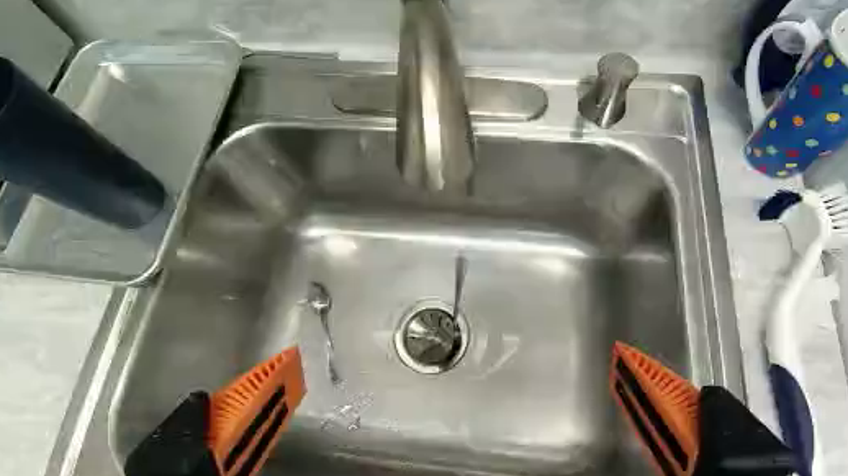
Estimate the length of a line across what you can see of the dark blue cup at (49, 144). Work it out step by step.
True size ≈ 8.0 cm
Edges: (28, 190), (67, 107)
Size in the image = √((67 - 28)² + (190 - 107)²) = 92 px
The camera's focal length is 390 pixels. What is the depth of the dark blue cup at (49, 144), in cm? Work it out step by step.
Distance from the camera = focal length × true size / size in the image = 390 × 8.0 / 92 = 33.9 cm
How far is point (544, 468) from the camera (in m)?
0.50
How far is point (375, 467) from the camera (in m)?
0.49
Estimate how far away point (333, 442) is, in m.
0.54
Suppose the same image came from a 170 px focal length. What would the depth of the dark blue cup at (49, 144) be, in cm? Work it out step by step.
Distance from the camera = focal length × true size / size in the image = 170 × 8.0 / 92 = 14.8 cm
